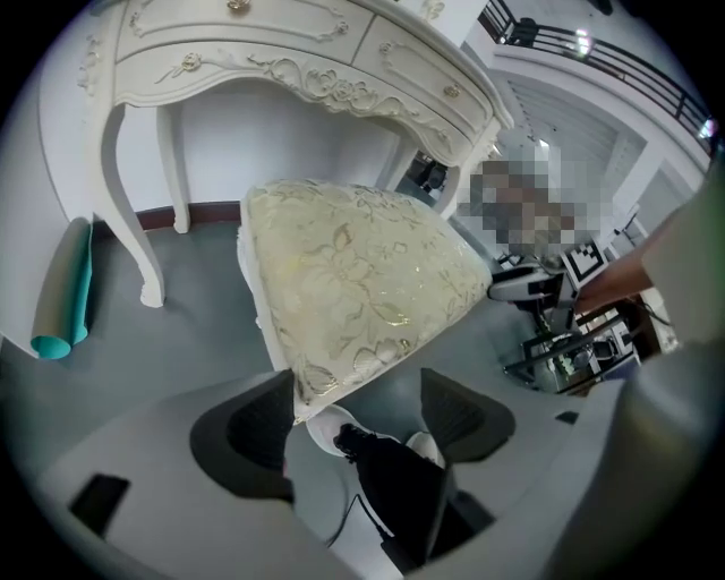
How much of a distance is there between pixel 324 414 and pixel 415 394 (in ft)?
1.023

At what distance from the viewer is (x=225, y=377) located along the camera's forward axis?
14.24 inches

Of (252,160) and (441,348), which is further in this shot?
(441,348)

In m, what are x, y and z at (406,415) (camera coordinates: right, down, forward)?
(0.147, 0.396, 0.466)

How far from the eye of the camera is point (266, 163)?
0.551 metres

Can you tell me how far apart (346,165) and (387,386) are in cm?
91.9

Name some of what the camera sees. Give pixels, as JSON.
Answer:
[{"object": "teal roll", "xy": [58, 306]}, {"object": "white carved table", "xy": [305, 58]}]

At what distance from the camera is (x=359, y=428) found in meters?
0.374

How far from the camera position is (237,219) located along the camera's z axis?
687 millimetres

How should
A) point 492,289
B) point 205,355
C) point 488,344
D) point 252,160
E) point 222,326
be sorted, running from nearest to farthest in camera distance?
point 492,289 → point 205,355 → point 222,326 → point 252,160 → point 488,344

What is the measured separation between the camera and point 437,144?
1.034 ft

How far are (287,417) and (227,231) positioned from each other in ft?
2.834

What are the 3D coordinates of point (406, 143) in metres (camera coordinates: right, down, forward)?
(0.195, -0.625, 0.581)

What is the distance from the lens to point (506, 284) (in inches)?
8.08

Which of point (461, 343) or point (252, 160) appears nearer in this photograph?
point (252, 160)

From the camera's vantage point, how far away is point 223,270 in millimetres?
537

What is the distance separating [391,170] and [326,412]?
0.971m

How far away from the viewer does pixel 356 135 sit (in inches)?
22.80
